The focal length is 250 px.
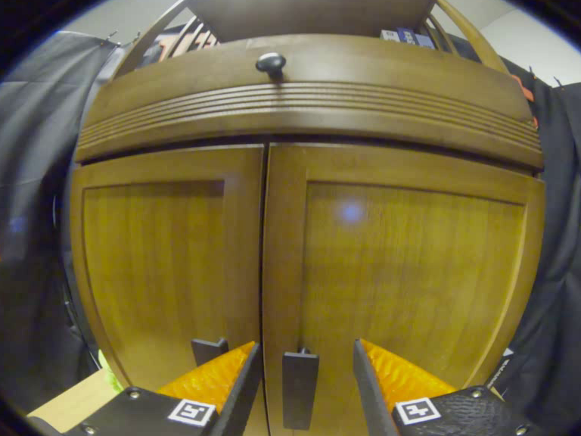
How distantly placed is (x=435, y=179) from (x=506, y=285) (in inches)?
5.44

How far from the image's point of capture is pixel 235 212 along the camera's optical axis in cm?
18.2

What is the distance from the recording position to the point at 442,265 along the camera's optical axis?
16.2cm

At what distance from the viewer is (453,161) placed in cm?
15.6

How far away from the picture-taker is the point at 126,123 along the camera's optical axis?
19.8 centimetres

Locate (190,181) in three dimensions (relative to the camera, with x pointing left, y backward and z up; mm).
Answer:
(83, -187, 36)

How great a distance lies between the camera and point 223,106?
18.2 centimetres

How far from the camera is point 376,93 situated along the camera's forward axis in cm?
16.6

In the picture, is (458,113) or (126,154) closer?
(458,113)

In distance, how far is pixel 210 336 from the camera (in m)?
0.194

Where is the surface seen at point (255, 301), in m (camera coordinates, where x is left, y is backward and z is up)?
(0.029, -0.183, -0.076)

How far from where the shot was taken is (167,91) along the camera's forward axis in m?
0.193

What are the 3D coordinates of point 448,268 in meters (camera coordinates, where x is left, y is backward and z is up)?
(-0.127, -0.162, -0.043)

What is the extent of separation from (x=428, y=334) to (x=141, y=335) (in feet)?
0.996

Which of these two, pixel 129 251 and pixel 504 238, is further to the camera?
pixel 129 251

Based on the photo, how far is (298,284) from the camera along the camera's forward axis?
178 mm

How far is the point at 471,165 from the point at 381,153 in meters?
0.079

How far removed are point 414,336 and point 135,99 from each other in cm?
39.3

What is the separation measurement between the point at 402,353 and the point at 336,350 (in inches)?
2.53

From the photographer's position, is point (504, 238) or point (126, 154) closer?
point (504, 238)

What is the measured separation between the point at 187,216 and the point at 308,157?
0.110 metres
